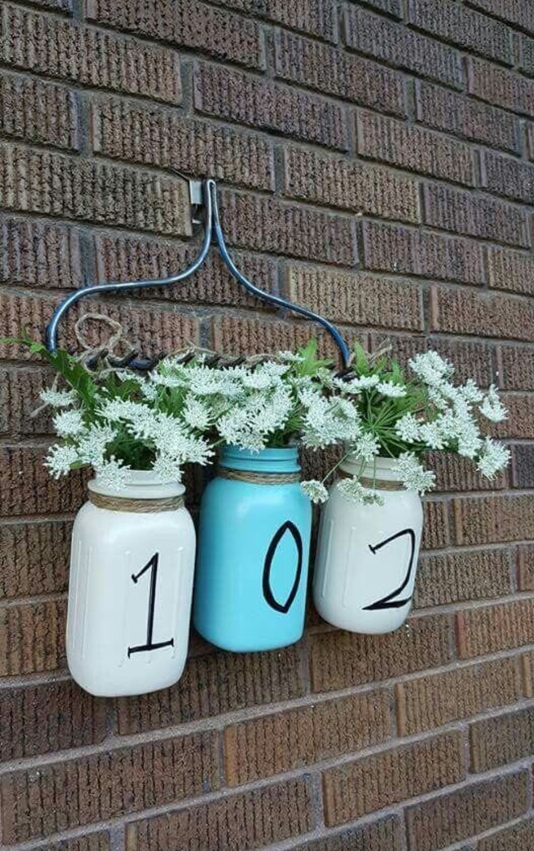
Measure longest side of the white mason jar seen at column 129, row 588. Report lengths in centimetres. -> roughly 17.0 centimetres
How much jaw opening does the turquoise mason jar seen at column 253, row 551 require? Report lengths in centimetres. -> roughly 8.8 centimetres
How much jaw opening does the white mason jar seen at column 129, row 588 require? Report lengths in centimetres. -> roughly 9.1 centimetres
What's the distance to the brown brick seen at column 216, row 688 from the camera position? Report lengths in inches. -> roughly 36.2 inches
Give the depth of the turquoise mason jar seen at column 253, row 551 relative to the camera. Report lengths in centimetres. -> roughly 82.7 centimetres
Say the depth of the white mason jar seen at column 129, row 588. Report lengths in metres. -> roughly 0.772 metres
